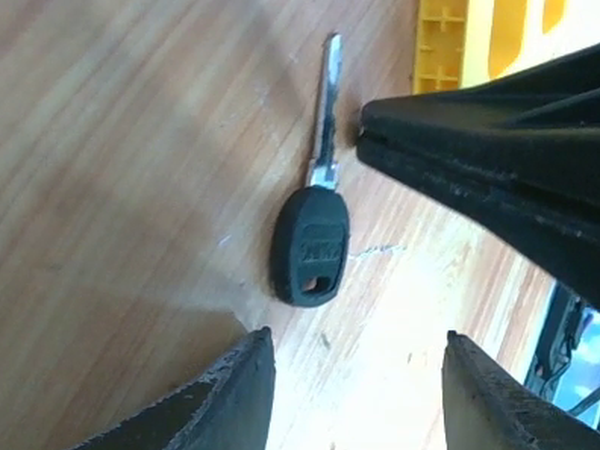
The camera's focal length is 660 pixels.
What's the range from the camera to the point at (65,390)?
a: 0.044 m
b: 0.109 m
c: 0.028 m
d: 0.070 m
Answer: b
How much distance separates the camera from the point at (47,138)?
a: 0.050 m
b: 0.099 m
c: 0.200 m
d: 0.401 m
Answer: b
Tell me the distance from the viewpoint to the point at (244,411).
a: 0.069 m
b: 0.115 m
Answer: b
